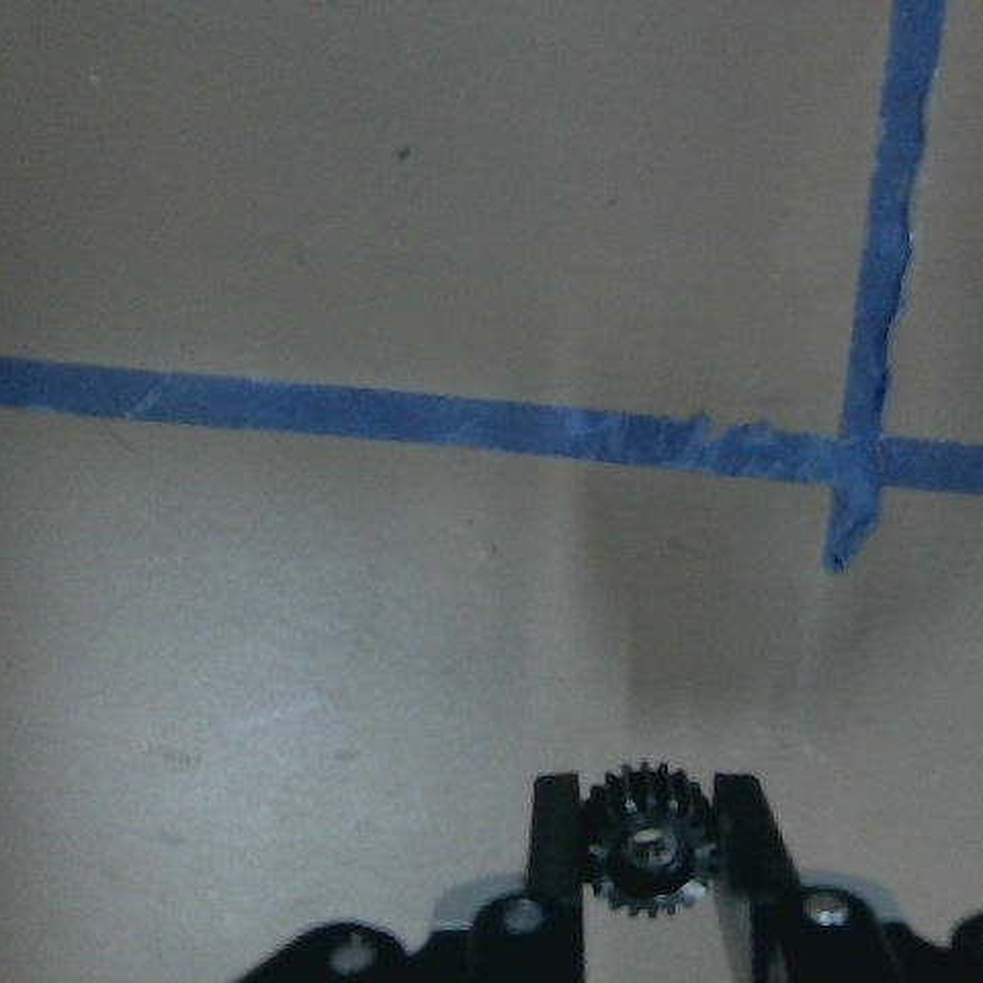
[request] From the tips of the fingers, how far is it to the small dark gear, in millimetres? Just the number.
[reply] 8
